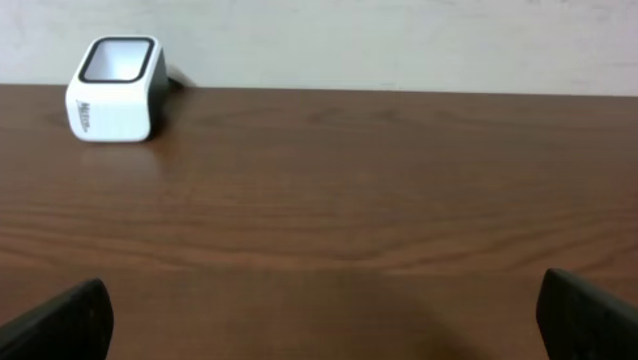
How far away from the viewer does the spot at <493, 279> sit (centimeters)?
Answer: I'd estimate 31.5 centimeters.
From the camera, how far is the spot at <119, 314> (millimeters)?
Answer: Depth: 285 millimeters.
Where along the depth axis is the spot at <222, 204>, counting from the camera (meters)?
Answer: I'd say 0.383 meters.
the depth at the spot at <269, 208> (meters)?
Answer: Somewhere near 0.379 meters.
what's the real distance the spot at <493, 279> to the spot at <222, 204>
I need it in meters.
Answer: Straight line: 0.231 meters.
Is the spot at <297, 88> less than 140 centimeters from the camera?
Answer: yes
